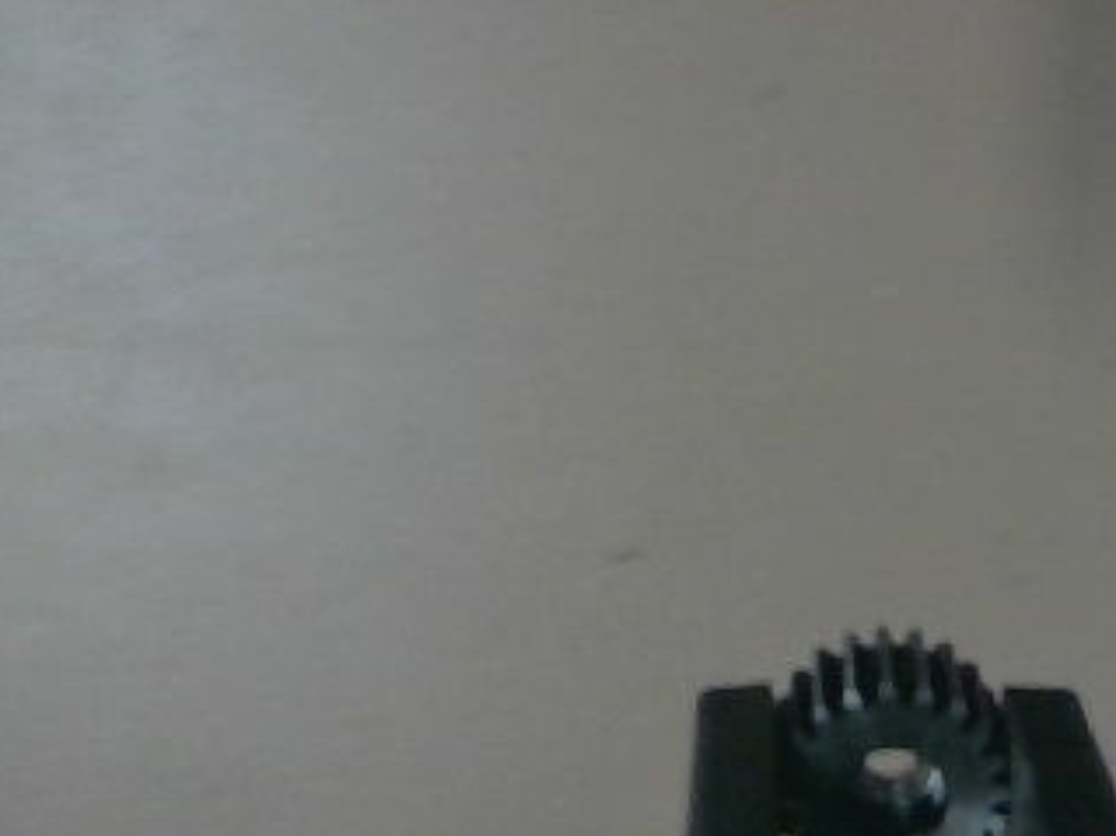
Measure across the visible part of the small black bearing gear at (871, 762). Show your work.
Real span: about 1.9 cm
Edges: (785, 768), (1008, 755)
Span in pixels = sqrt((1008 - 785)^2 + (768 - 755)^2) = 223 px
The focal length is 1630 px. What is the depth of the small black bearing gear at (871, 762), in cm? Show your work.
Depth = focal length * real span / span in pixels = 1630 * 1.9 / 223 = 13.9 cm
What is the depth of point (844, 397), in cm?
25.8
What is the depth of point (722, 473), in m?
0.261
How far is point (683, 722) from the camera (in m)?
0.274
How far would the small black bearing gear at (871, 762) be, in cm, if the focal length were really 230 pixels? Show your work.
Depth = focal length * real span / span in pixels = 230 * 1.9 / 223 = 2.0 cm
